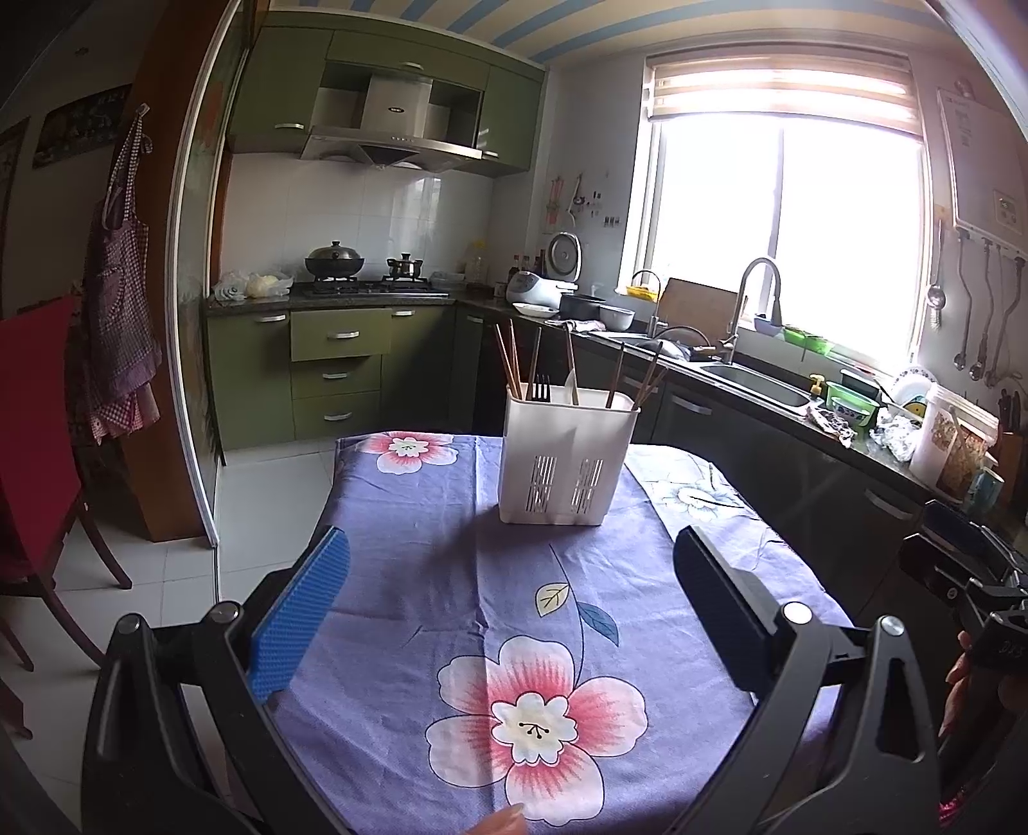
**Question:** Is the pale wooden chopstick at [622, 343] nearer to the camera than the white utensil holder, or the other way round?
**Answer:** white utensil holder

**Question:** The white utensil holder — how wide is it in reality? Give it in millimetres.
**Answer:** 138

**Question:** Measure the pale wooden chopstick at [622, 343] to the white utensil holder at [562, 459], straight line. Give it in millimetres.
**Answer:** 874

